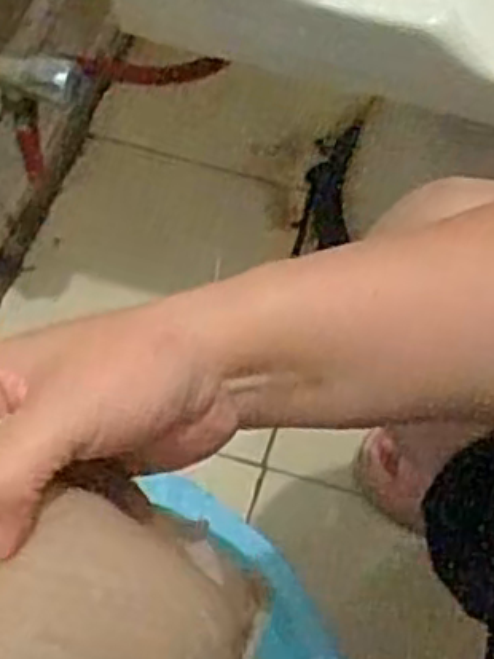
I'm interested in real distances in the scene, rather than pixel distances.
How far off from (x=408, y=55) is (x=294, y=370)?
1.050 feet

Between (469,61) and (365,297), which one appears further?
(469,61)

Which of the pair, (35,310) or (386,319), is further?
(35,310)

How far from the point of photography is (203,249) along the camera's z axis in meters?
1.030

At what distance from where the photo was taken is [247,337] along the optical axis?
1.068 ft

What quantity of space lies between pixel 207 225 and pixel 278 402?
2.305 feet

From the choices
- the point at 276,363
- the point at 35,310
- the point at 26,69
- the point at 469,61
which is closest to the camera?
the point at 276,363

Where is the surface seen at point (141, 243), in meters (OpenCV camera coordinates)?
(-0.107, -0.089, 1.021)

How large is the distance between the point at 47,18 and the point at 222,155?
0.238 metres

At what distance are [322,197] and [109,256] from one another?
0.235 meters

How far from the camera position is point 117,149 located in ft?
3.382

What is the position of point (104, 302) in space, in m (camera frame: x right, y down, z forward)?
(-0.140, -0.028, 0.999)

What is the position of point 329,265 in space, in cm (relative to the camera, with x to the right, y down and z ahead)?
(2.9, -2.3, 34.6)

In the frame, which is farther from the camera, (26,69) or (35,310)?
(35,310)

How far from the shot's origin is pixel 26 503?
0.941 feet

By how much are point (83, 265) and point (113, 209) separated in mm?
64

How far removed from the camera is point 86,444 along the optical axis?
29.5cm

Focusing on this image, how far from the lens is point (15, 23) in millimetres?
898

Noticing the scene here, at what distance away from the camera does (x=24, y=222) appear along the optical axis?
0.987 metres

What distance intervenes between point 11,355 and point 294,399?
0.316 ft

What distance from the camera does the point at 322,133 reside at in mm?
1037

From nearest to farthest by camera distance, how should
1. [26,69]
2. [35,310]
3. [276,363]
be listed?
[276,363] → [26,69] → [35,310]

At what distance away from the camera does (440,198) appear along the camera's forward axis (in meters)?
0.461
